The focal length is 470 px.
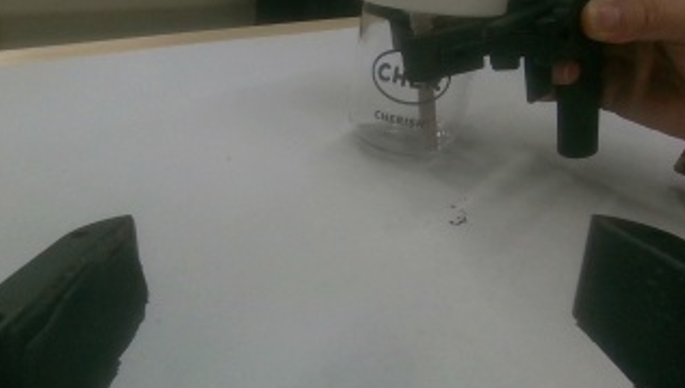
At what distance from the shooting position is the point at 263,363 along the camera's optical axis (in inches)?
6.19

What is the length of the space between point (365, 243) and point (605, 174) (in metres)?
0.204

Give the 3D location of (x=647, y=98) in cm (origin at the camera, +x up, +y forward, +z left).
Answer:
(5.3, 27.6, -17.0)

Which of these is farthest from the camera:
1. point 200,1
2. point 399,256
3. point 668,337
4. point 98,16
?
point 200,1

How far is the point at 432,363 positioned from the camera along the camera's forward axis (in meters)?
0.170

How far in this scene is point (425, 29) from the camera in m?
0.248

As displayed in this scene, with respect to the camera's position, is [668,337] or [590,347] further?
[590,347]

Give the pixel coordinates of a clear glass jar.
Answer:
(408,96)

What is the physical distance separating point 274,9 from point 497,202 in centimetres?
152.6

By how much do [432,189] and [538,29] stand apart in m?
0.097

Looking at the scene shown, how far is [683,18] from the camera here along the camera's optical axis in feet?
0.751

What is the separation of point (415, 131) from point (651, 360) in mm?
221

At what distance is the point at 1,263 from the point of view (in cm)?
17.3

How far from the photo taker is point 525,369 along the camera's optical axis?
0.175 metres

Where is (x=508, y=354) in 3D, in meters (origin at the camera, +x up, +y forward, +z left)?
(-0.060, 0.180, -0.062)

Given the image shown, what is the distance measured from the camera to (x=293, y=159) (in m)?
0.279

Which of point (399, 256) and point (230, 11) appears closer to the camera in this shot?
point (399, 256)

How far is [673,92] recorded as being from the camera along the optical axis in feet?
0.878
